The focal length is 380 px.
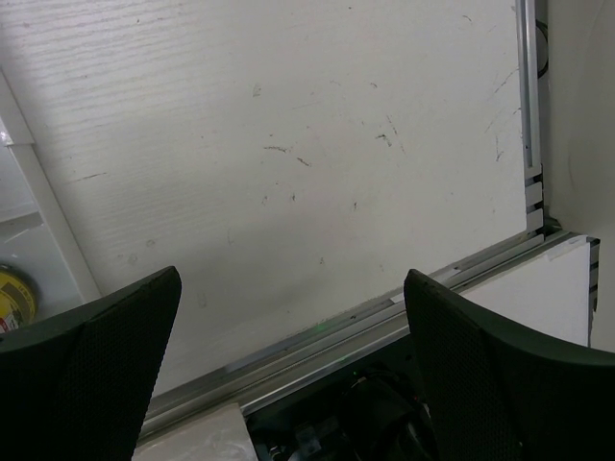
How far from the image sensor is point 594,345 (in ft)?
1.481

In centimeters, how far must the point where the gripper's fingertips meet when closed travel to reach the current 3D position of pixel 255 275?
12.7

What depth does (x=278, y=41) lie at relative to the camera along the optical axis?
0.793 feet

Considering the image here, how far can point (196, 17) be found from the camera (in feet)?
0.724

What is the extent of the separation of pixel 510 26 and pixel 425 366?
1.029 ft

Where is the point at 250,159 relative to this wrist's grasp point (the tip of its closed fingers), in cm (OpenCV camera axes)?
(-3.2, -6.8, 10.3)

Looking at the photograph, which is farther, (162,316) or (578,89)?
(578,89)

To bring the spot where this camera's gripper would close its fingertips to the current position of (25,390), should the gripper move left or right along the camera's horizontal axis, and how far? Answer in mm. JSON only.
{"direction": "left", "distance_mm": 46}

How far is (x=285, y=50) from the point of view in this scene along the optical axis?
0.245m

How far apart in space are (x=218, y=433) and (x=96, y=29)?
27.9 cm

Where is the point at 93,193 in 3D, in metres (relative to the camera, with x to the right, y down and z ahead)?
(-0.127, -0.025, 0.221)

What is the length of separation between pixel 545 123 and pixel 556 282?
0.171 m

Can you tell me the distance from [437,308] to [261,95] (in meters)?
0.188

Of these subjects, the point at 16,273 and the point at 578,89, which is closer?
the point at 16,273

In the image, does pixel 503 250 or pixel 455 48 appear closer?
pixel 455 48

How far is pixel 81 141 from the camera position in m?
0.213

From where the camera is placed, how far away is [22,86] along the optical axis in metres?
0.197

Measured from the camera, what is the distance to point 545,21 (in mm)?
342

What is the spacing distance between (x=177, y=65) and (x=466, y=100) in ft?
0.741

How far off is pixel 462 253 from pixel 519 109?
137 mm

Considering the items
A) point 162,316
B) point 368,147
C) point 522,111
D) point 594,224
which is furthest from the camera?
point 594,224

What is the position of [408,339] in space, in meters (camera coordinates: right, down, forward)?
(0.092, 0.094, 0.342)

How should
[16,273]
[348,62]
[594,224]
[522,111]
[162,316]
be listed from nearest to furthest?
[162,316]
[16,273]
[348,62]
[522,111]
[594,224]

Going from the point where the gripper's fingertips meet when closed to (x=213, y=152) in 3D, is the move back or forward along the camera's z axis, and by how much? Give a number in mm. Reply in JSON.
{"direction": "forward", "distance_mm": 93}

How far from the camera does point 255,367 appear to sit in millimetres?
296

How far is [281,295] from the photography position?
11.18 inches

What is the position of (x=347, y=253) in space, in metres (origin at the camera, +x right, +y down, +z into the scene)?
(0.031, 0.013, 0.298)
